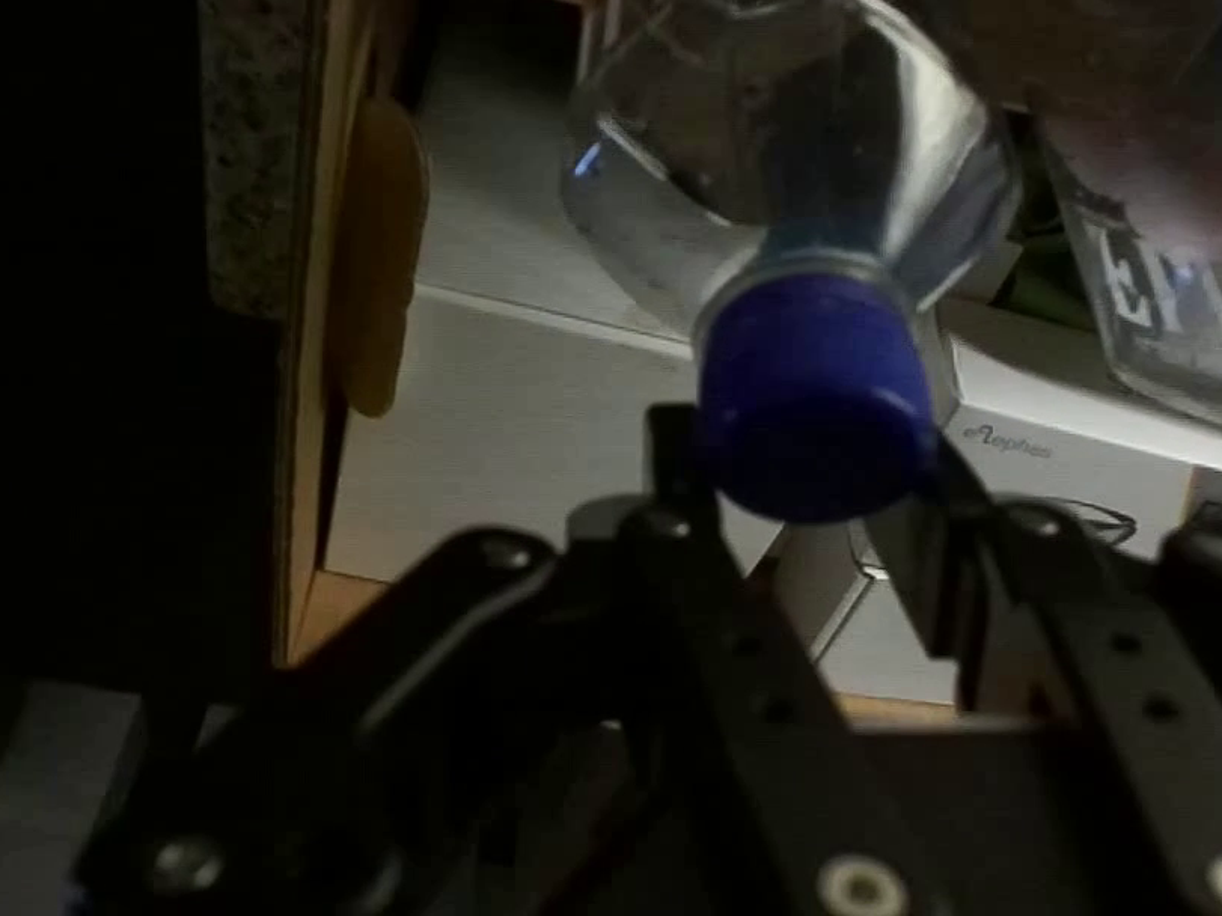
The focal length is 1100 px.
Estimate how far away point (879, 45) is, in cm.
18.0
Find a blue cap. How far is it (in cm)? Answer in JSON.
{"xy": [811, 413], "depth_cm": 15.0}
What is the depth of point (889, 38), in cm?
18.0
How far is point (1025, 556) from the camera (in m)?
0.12
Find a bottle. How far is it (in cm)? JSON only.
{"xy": [791, 172], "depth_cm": 18.1}
